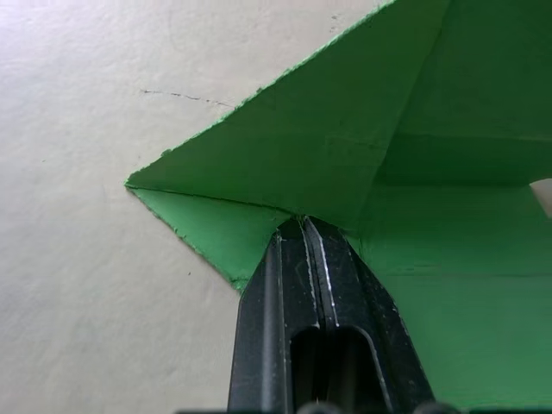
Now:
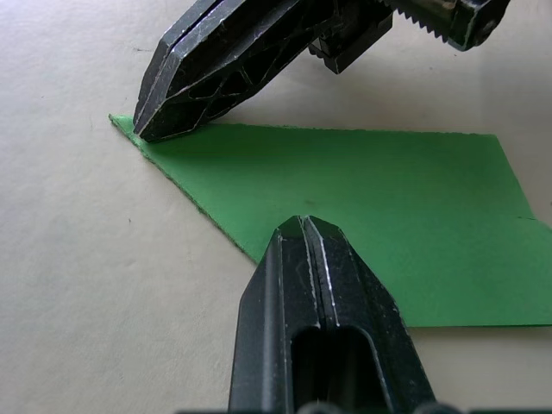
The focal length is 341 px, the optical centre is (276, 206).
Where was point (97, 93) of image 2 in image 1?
[105, 152]
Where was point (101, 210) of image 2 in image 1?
[129, 304]
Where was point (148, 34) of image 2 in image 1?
[155, 70]
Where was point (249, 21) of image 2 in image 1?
moved
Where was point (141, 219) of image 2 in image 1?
[176, 311]
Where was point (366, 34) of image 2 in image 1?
moved
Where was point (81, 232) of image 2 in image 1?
[110, 334]
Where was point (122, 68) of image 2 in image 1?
[130, 117]
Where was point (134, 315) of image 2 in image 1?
out of view
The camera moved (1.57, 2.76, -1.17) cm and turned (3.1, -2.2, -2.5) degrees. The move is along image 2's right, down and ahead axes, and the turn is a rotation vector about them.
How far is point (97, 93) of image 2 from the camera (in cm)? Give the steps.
Same point in image 1: (105, 152)
Lens distortion: small
Corrected for the turn = (105, 152) rotated by (-3.1, 2.2, 2.5) degrees = (124, 165)
Parallax in y = 165 − 93 = 72 px
Pixels from centre = 165 − 206 = -41 px
Depth = (focal length × move down − pixels from centre × move ahead) ÷ parallax = (341 × 2.76 − (-41) × (-1.17)) ÷ 72 = (941.16 − 47.97) ÷ 72 = 893.19 ÷ 72 = 12.4 cm
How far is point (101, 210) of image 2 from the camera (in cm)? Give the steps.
Same point in image 1: (129, 304)
Lens distortion: small
Corrected for the turn = (129, 304) rotated by (-3.1, 2.2, 2.5) degrees = (137, 316)
Parallax in y = 316 − 210 = 106 px
Pixels from centre = 316 − 206 = 110 px
Depth = (focal length × move down − pixels from centre × move ahead) ÷ parallax = (341 × 2.76 − 110 × (-1.17)) ÷ 106 = (941.16 − (-128.7)) ÷ 106 = 1069.86 ÷ 106 = 10.1 cm
